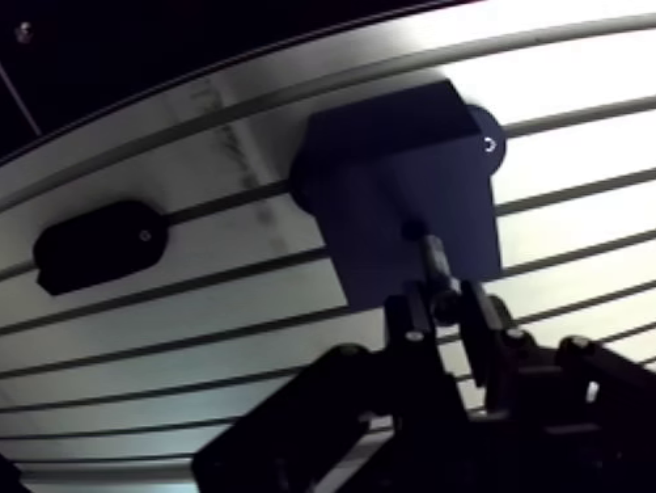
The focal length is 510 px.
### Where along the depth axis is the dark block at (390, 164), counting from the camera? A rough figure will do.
That's 19 centimeters.

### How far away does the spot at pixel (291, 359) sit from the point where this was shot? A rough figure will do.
It's about 37 centimeters away.

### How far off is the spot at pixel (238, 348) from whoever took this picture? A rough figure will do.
Around 36 centimeters.

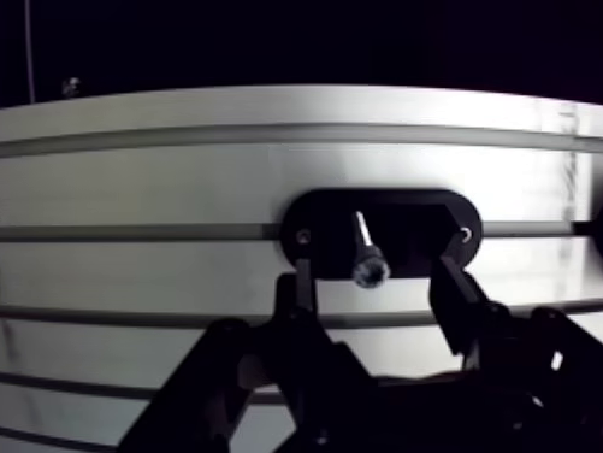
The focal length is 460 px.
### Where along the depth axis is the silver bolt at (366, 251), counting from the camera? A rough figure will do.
That's 19 centimeters.

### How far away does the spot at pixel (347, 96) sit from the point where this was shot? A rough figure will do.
It's about 22 centimeters away.

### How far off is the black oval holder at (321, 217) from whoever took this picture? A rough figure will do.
Around 22 centimeters.

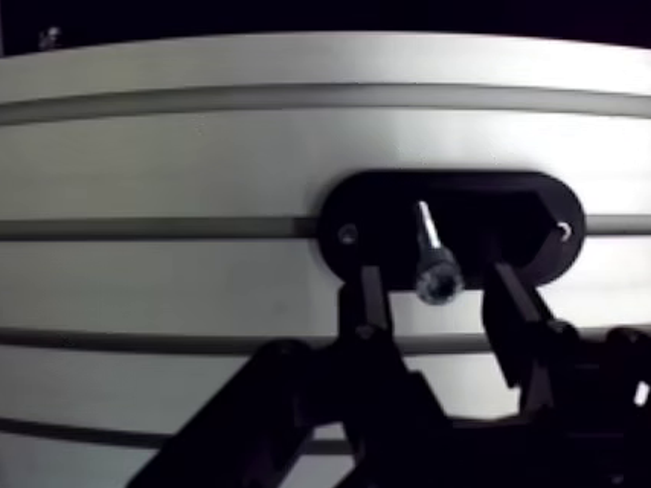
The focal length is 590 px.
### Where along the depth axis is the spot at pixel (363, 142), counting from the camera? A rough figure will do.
That's 22 centimeters.

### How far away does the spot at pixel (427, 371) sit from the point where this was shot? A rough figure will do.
It's about 24 centimeters away.

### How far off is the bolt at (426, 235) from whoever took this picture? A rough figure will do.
Around 19 centimeters.

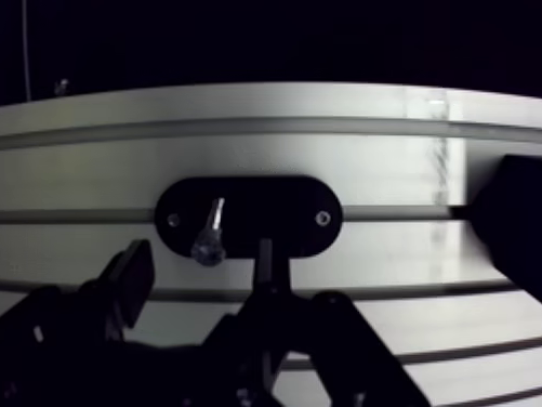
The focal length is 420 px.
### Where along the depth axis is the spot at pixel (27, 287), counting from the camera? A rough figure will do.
That's 25 centimeters.

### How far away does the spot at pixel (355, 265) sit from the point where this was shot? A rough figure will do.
It's about 24 centimeters away.

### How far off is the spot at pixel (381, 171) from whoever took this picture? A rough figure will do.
Around 23 centimeters.

